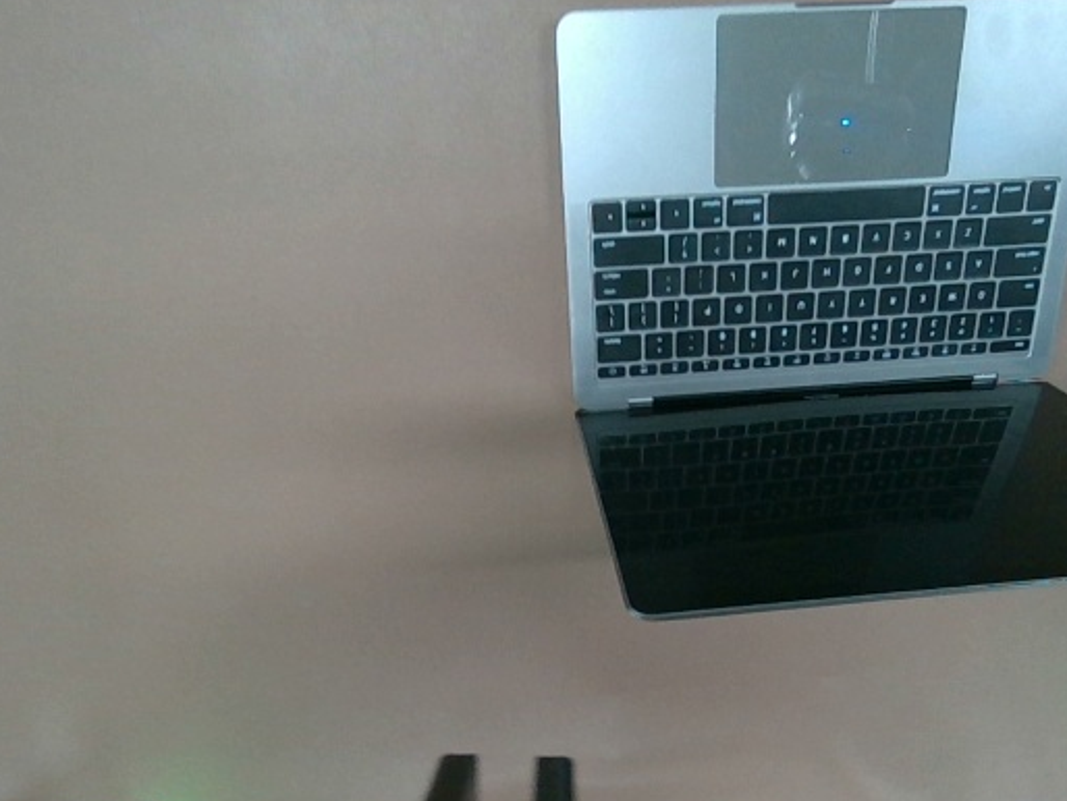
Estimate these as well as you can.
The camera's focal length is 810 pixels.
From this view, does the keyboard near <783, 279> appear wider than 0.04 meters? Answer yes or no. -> yes
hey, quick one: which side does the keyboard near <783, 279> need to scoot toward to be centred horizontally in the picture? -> left
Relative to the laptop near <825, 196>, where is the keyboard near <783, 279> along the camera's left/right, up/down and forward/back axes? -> left by 0.019 meters, down by 0.043 meters and forward by 0.016 meters
